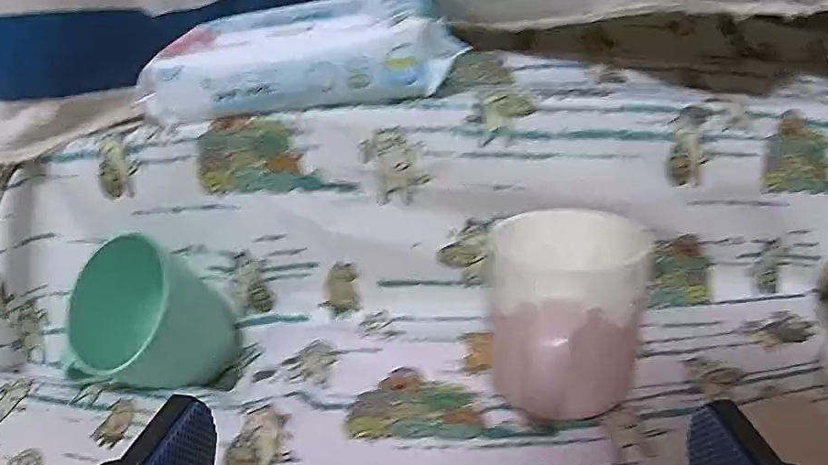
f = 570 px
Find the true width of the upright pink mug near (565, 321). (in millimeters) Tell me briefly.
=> Best guess: 77 mm.
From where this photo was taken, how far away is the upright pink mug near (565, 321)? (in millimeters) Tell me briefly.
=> I'd say 252 mm.
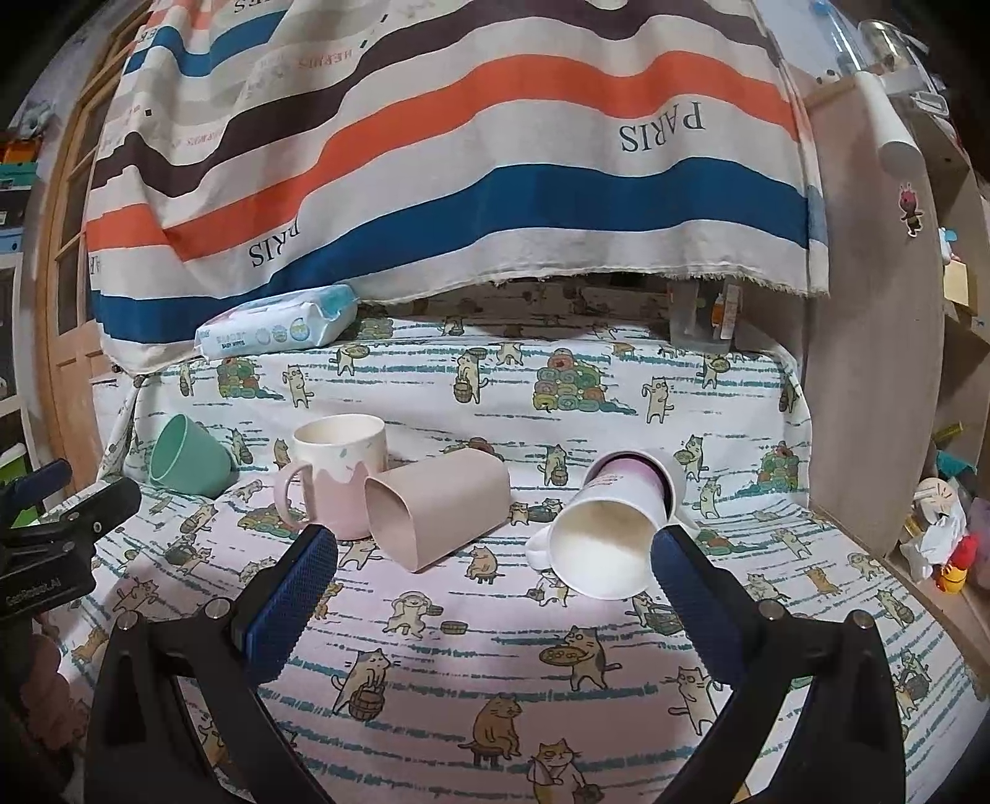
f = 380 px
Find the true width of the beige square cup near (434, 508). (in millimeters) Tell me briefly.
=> Best guess: 75 mm.
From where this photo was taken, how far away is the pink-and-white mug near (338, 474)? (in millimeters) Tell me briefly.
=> I'd say 273 mm.
